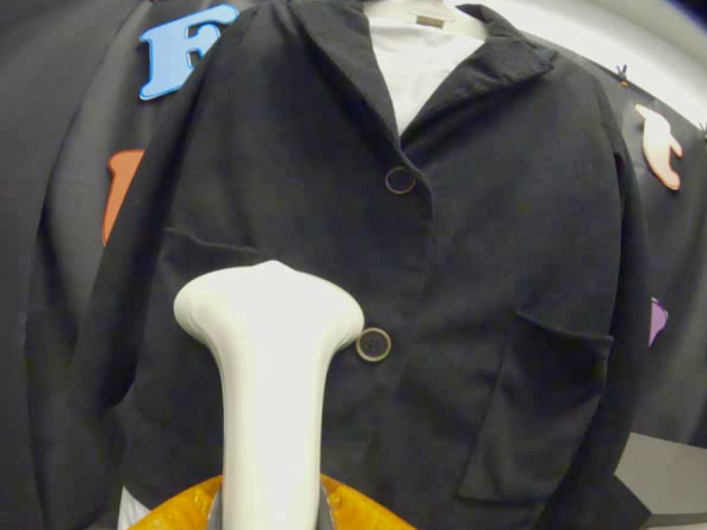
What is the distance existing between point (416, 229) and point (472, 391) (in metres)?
0.123

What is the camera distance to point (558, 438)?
0.216 metres

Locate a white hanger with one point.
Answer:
(421,2)

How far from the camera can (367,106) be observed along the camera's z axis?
0.821 feet

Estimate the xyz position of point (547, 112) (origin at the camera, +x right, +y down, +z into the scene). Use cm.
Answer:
(17.9, -16.1, 28.0)

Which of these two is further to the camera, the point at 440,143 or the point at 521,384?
the point at 440,143

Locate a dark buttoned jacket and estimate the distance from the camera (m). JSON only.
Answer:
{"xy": [457, 250], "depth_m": 0.247}

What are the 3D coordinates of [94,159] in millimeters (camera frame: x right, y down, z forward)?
(-535, -296, 669)

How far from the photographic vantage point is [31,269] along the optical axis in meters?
0.604

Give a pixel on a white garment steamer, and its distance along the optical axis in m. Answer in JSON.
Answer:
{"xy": [268, 417], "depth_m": 0.114}

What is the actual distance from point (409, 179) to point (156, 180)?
0.189 metres

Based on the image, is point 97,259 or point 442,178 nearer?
point 442,178

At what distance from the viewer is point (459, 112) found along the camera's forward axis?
10.62 inches

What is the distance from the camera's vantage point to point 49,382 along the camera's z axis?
649 millimetres

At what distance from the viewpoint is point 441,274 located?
0.243 m

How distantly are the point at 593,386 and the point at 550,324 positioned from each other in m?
0.066

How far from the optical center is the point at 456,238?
24.9cm

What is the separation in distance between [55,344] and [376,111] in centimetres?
86.3

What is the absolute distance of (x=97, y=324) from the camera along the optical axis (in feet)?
0.779

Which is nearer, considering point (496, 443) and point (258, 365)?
point (258, 365)
